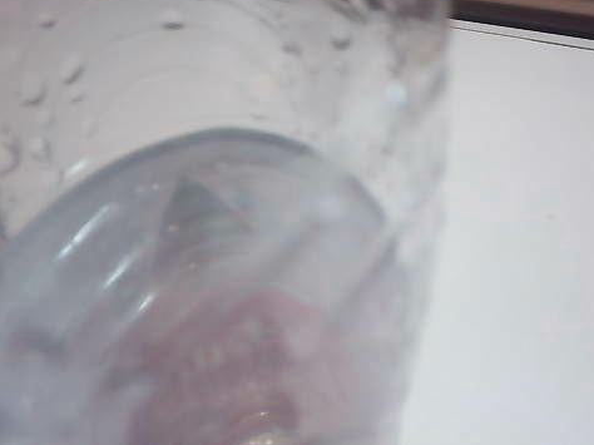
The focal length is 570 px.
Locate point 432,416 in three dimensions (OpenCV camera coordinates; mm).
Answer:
(45, 64, 189)

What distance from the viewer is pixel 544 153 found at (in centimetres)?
30.6

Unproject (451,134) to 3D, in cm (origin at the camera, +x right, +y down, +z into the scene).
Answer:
(8.9, -5.1, 32.7)

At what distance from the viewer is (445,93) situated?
0.37 m

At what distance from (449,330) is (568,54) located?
0.28 metres

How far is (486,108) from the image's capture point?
348 millimetres

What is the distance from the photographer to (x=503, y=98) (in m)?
0.36

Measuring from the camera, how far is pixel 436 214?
27.2 cm

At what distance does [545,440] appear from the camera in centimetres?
18.0

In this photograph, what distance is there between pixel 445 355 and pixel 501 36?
0.31m

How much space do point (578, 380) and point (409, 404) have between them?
0.06 m

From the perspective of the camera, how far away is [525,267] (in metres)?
0.24

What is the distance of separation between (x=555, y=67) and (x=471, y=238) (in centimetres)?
19.6

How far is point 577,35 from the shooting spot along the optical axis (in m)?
0.43

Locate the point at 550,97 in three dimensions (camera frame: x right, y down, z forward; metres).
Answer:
(0.158, -0.078, 0.354)

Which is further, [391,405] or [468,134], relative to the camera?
[468,134]

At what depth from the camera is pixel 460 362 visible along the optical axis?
205 millimetres

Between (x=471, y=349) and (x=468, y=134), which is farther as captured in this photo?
(x=468, y=134)

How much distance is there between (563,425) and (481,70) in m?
0.27

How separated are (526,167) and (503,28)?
19.5cm
